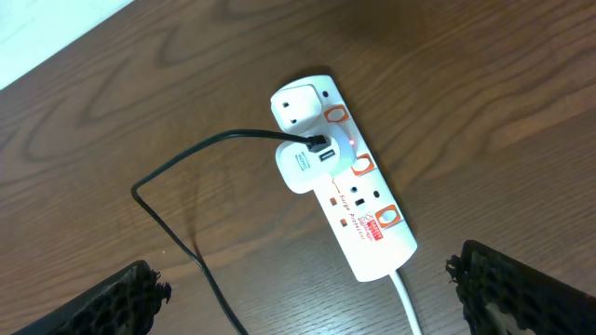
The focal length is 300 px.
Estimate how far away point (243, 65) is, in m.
0.348
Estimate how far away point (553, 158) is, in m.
0.275
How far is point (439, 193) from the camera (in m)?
0.296
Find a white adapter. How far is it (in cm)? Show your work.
Location: (345, 180)
Opposite edges: (285, 86), (385, 276)
Size in pixels = sqrt((385 - 285)**2 + (276 - 86)**2) = 215 px
True size ~ 20.8 cm
Distance = focal length * true size / size in pixels = 300 * 20.8 / 215 = 29.0 cm
